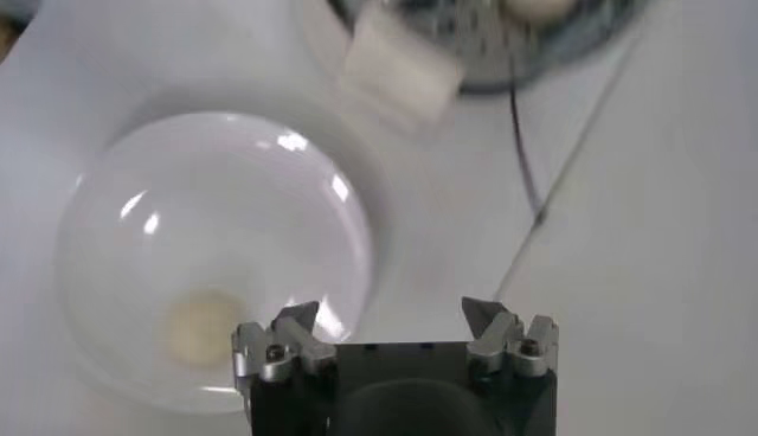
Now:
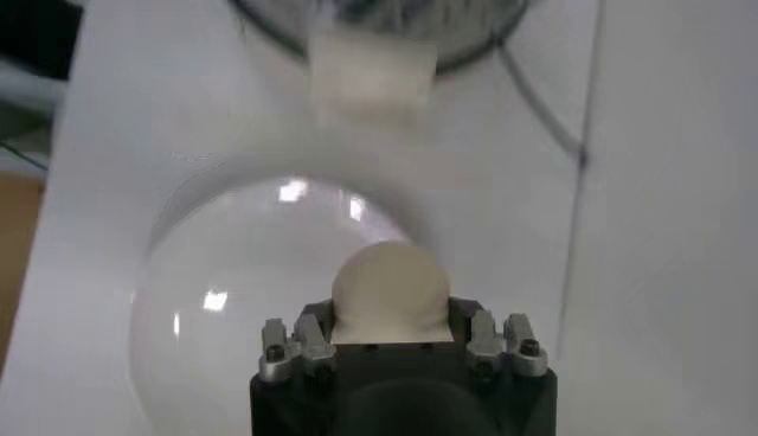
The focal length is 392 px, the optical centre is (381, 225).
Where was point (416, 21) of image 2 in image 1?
[458, 37]
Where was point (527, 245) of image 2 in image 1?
[465, 270]
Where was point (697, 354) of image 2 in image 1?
[560, 411]
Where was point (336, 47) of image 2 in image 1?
[385, 31]
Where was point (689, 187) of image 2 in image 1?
[611, 275]
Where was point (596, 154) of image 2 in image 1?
[551, 216]
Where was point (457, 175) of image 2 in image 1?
[432, 185]
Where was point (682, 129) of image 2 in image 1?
[626, 225]
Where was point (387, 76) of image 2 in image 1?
[418, 76]
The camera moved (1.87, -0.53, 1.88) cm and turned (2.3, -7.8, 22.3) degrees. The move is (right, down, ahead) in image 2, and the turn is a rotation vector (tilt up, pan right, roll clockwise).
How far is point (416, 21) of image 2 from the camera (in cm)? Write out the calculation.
In image 1: (458, 37)
Lens distortion: small
With the camera's turn undone = (458, 37) rotated by (-2.3, 7.8, -22.3) degrees = (436, 26)
Parallax in x = 436 - 416 = 20 px
Pixels from centre = 436 - 381 = 55 px
Depth = (focal length × move right - pixels from centre × move ahead) / parallax = (392 × 1.87 - 55 × 1.88) / 20 = (733.04 - 103.4) / 20 = 629.64 / 20 = 31.5 cm
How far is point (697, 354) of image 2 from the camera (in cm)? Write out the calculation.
In image 1: (560, 411)
Lens distortion: small
With the camera's turn undone = (560, 411) rotated by (-2.3, 7.8, -22.3) degrees = (701, 346)
Parallax in y = 346 - 354 = -8 px, too small to triangulate
Depth by eye ≈ 51.3 cm
